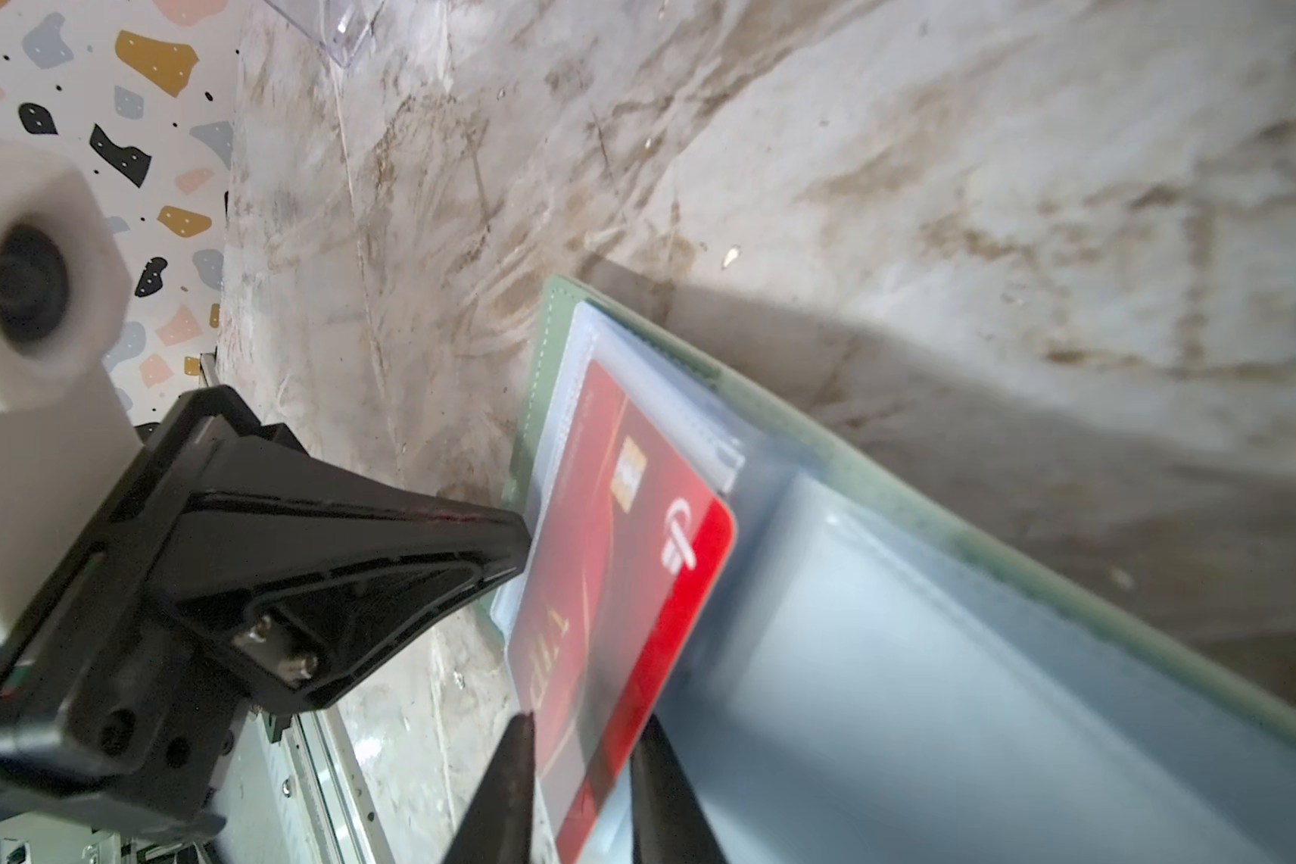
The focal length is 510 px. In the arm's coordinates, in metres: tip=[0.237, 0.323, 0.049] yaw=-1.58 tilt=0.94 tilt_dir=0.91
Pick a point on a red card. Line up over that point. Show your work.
Red card: at (635, 538)
Going straight down, the gripper lands at: (584, 735)
Error right in the image: about 0.015 m
Error up in the image: about 0.036 m
Image right, in the arm's axes = (cos(yaw), sin(yaw)) = (cos(-1.58), sin(-1.58)) = (-0.009, -1.000)
Image up, in the arm's axes = (-sin(yaw), cos(yaw)) = (1.000, -0.009)
Move = error right * image right + error up * image up = 0.015 * (-0.009, -1.000) + 0.036 * (1.000, -0.009) = (0.036, -0.015) m
Target = tip + move = (0.237, 0.323) + (0.036, -0.015) = (0.273, 0.308) m
Length of the move = sqrt(0.036^2 + (-0.015)^2) = 0.039 m
Lined up before moving (within 0.02 m)? 0.039 >= 0.02, so no
